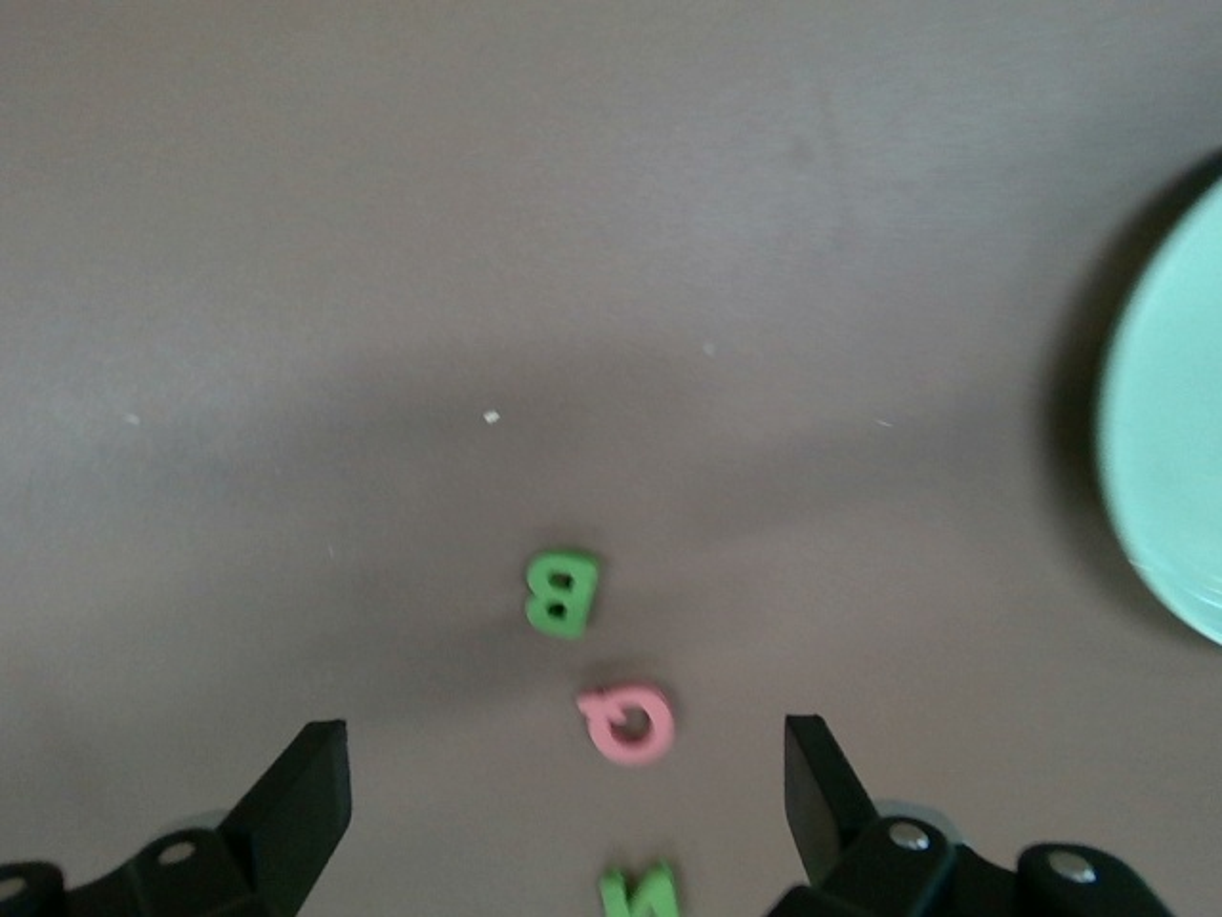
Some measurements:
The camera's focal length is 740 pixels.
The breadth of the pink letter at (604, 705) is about 3.3 cm.
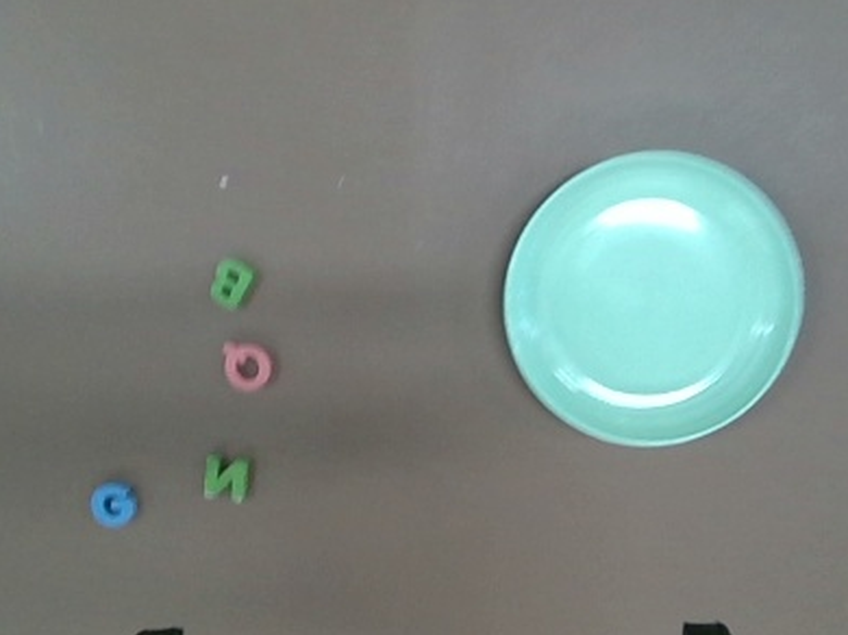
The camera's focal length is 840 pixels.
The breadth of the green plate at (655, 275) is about 19.8 cm.
